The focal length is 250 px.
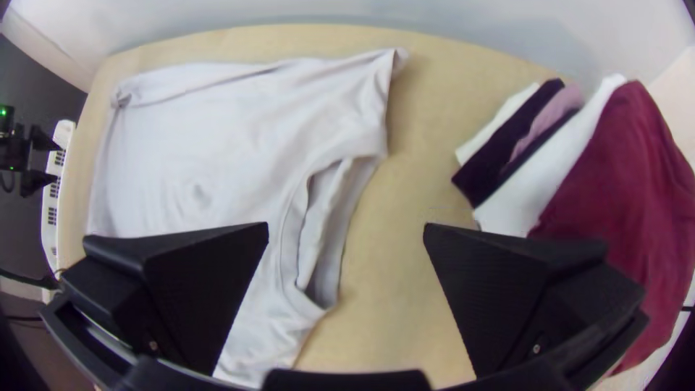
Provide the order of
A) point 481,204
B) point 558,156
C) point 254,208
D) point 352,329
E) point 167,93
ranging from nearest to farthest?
point 558,156
point 481,204
point 352,329
point 254,208
point 167,93

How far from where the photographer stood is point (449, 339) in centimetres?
21.3

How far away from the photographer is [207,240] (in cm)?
6.3

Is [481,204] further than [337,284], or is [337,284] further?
[337,284]

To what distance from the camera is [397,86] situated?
11.32 inches

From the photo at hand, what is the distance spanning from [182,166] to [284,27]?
258 mm

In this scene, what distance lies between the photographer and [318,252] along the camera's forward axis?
10.04 inches

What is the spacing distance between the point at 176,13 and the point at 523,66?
25.41 inches

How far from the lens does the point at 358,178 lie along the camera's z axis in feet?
0.881

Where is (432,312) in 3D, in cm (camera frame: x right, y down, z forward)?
(9.1, 15.9, 22.5)

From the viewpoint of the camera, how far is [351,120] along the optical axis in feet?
0.933

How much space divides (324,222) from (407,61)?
0.729 ft

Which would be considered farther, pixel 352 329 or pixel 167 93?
pixel 167 93

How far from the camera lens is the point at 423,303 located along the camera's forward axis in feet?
0.752

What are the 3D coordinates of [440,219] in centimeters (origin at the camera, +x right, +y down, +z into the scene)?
(9.8, 5.7, 24.8)

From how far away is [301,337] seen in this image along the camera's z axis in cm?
23.3

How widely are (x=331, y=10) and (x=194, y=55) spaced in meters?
0.257

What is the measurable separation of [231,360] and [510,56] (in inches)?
22.90

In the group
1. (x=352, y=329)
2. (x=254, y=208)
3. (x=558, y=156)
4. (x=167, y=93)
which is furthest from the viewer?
(x=167, y=93)

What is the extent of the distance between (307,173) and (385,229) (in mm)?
105

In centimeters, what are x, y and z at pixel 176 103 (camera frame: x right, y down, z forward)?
(-28.4, -10.3, 33.1)

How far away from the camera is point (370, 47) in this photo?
0.306m

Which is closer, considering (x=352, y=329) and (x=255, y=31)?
(x=352, y=329)
